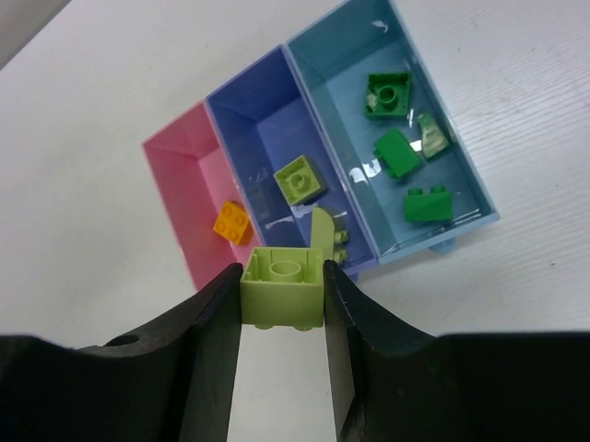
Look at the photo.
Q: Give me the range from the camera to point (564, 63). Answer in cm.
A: Around 24.9cm
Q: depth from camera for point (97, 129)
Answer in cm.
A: Around 43.6cm
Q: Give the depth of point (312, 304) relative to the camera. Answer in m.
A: Around 0.142m
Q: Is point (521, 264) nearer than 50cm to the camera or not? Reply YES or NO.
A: YES
